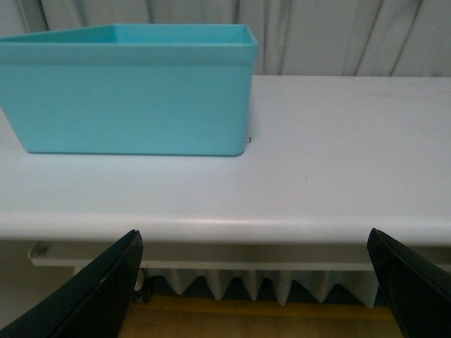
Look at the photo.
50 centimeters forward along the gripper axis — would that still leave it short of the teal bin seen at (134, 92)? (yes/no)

No.

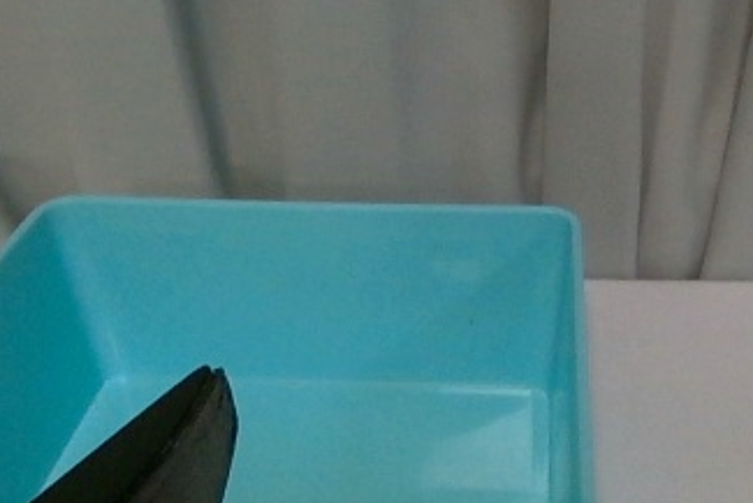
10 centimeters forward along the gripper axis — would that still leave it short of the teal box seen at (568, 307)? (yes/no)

Yes.

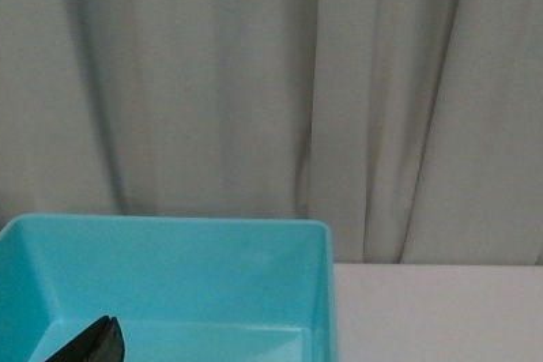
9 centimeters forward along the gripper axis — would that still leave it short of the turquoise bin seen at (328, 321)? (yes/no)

Yes.

